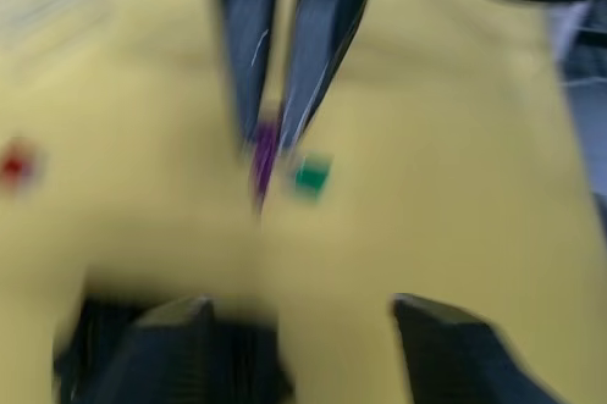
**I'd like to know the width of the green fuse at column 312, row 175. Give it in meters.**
0.014 meters

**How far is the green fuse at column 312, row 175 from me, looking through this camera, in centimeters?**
22.3 centimeters

